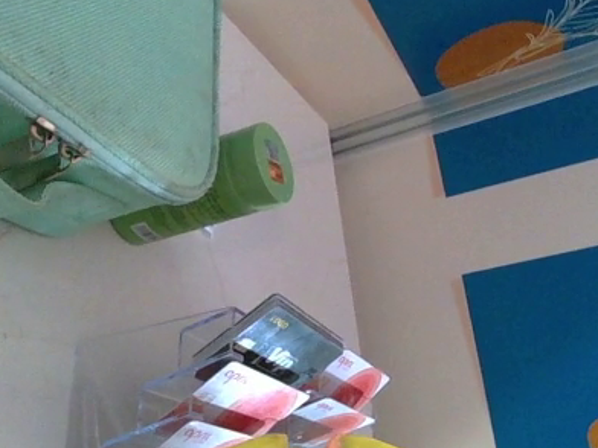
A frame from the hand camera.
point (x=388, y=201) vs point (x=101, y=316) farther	point (x=388, y=201)
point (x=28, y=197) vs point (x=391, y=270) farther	point (x=391, y=270)
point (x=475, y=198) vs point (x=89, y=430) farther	point (x=475, y=198)
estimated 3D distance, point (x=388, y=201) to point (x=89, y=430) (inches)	24.3
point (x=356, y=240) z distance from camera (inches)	34.0
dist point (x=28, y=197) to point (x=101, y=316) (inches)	4.6
